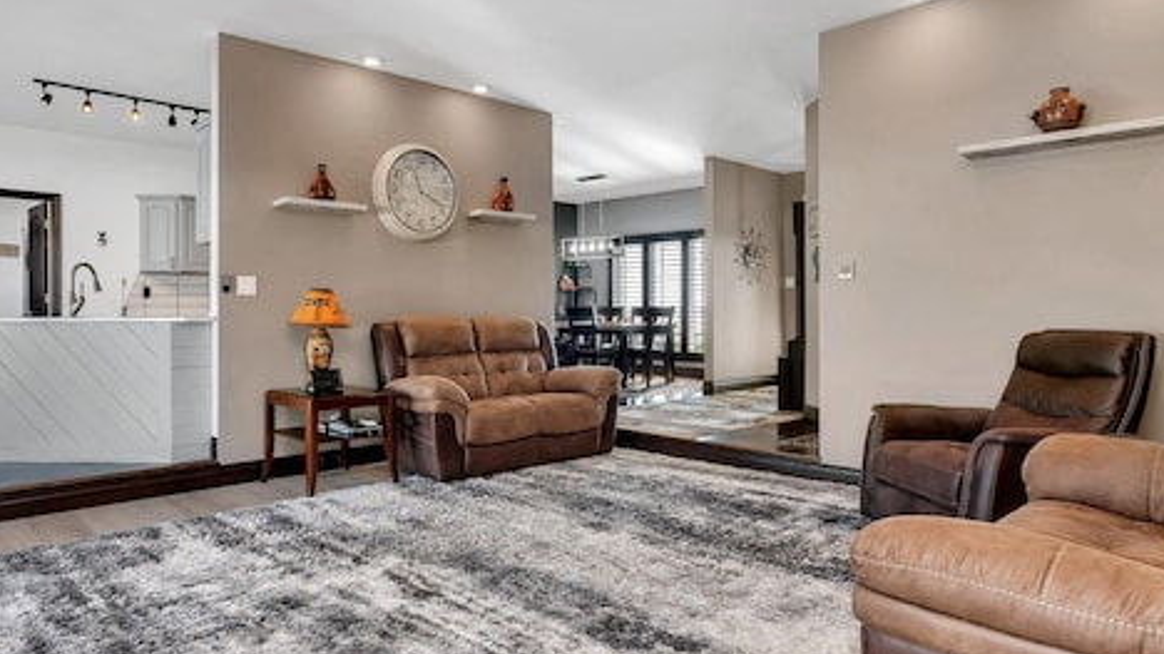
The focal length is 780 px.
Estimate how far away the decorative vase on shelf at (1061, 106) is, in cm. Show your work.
Edges: (1029, 114), (1085, 113)
Real size ≈ 27.1 cm
Apparent size = √((1085 - 1029)² + (114 - 113)²) = 56 px
Distance = focal length × real size / apparent size = 780 × 27.1 / 56 = 377.5 cm
